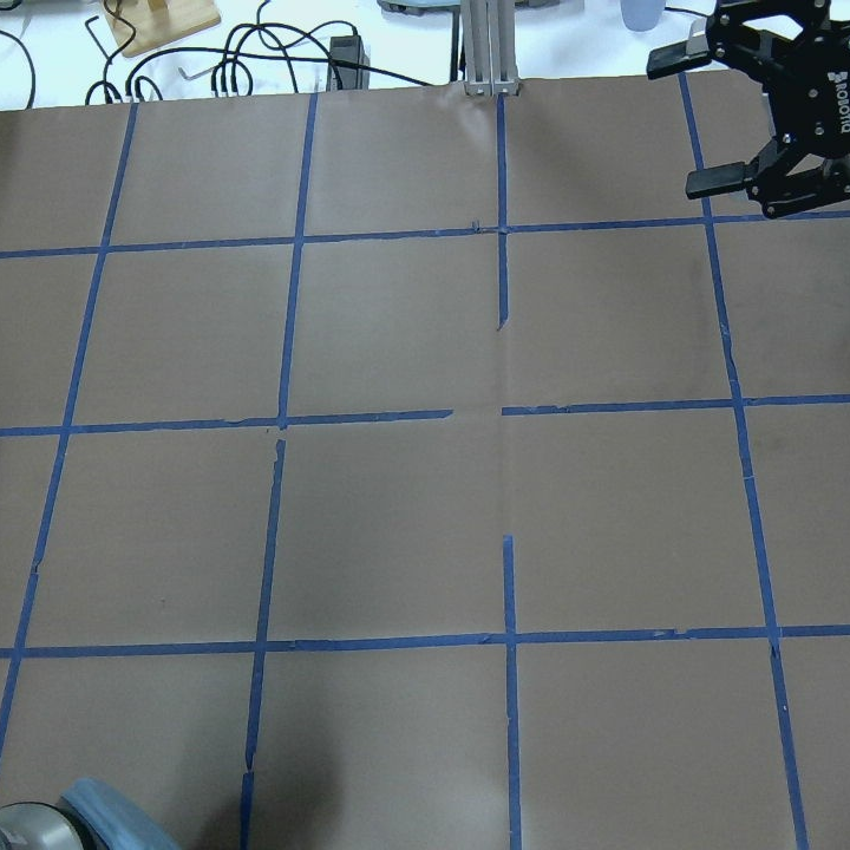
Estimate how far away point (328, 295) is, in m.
0.95
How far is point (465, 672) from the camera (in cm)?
77.4
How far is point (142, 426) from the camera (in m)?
0.90
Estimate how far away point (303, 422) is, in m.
0.90
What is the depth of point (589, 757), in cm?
74.0
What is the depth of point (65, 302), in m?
0.98
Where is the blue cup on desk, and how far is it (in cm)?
(638, 14), 118.8 cm
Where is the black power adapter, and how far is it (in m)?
(348, 66), 1.181 m
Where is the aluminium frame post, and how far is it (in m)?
(489, 26), 0.971 m
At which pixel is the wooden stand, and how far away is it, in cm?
(137, 26), 125.3 cm
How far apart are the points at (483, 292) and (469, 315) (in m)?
0.03
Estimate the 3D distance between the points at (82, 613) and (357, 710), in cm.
29.5
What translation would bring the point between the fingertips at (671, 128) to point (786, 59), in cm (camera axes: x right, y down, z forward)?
5.0, -1.5, -6.4
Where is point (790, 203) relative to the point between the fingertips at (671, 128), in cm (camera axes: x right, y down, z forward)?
7.9, 4.5, 0.9
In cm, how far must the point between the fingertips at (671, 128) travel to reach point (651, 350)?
40.0
